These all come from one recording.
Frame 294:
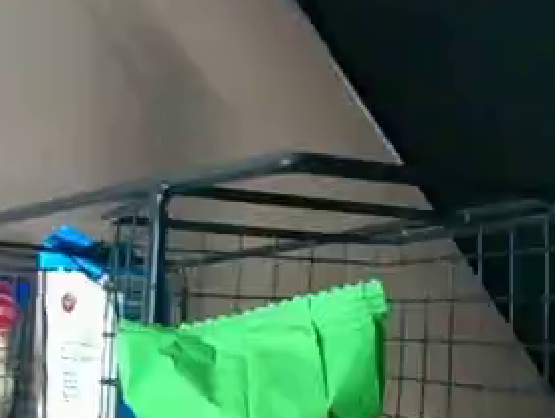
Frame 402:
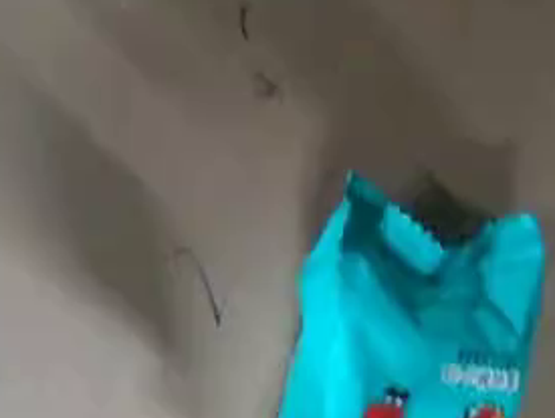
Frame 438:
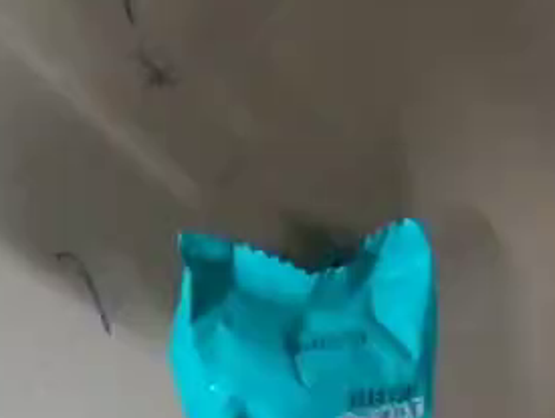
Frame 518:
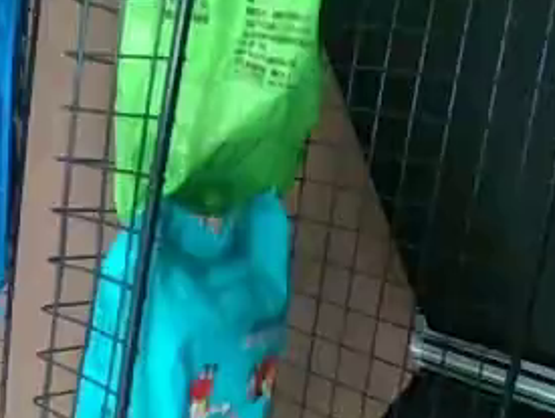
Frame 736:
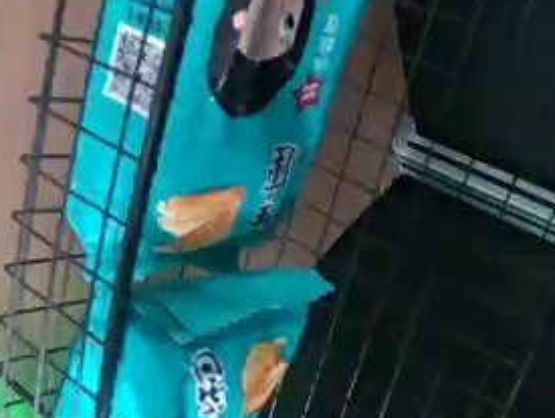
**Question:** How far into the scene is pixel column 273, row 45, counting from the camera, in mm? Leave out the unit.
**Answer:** 158

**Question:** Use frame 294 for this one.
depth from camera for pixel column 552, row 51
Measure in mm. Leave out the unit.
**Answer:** 555

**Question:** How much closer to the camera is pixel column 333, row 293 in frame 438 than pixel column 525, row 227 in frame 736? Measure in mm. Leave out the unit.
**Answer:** 743

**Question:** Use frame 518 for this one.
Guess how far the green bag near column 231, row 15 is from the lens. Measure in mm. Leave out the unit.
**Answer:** 189

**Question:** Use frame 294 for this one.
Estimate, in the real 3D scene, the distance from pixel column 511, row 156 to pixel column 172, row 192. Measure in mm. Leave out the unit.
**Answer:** 488

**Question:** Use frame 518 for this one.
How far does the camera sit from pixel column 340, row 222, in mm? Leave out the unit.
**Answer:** 860

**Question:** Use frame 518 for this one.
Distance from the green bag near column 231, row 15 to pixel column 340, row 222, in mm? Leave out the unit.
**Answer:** 679

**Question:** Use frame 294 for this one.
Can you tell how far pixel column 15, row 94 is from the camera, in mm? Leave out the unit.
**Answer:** 573

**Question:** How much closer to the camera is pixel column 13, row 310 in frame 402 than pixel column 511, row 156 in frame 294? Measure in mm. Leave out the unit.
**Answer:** 465

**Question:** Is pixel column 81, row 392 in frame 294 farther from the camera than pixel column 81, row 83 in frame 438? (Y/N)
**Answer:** Y

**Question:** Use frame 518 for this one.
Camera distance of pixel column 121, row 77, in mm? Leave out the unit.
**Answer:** 193

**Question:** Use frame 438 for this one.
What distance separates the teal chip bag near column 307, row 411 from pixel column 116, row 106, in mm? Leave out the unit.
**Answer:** 73

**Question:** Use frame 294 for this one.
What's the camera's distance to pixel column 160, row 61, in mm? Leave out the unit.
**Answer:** 629

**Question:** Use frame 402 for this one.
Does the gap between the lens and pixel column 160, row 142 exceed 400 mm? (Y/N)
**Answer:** N

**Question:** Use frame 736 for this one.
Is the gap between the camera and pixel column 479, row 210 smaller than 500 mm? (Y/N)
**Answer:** N

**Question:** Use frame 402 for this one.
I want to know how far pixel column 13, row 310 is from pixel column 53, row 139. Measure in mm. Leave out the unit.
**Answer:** 39

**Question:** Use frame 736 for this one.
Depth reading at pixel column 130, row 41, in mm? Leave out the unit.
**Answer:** 158

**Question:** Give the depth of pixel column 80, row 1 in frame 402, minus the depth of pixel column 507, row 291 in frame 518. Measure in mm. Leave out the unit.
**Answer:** -705

